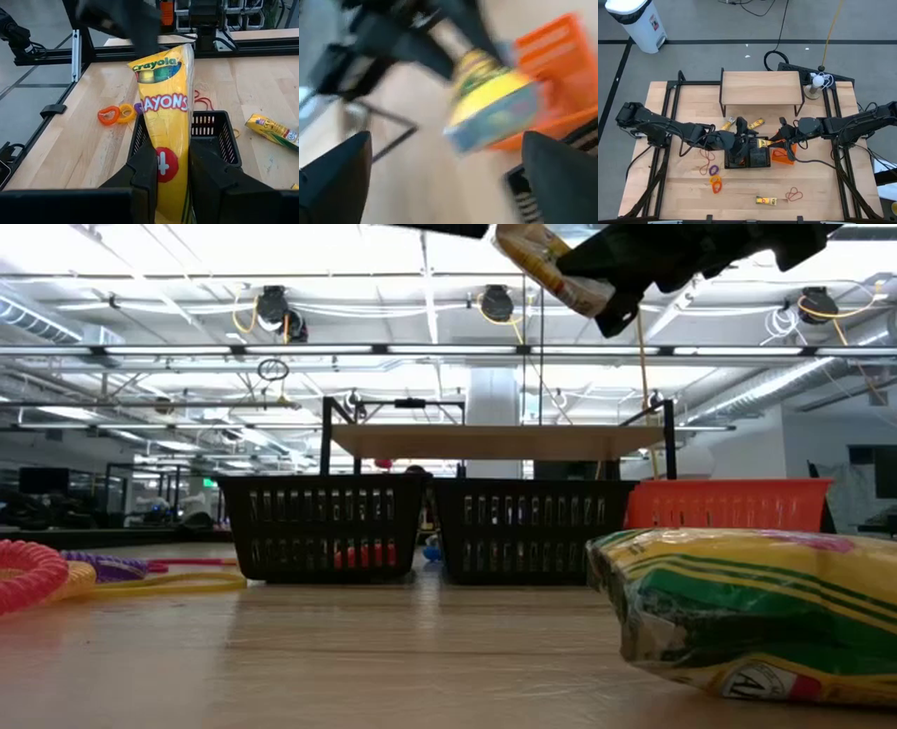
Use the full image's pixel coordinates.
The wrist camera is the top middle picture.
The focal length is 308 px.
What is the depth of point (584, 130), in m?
0.263
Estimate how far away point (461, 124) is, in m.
0.111
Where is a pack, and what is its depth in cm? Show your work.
Position in the image: (492, 99)
Edge pixels: (454, 97), (536, 114)
Apparent span = sqrt((536 - 454)^2 + (114 - 97)^2) = 84 px
True span ≈ 3.0 cm
Distance = focal length * true span / apparent span = 308 * 3.0 / 84 = 11.0 cm
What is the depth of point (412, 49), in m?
0.174
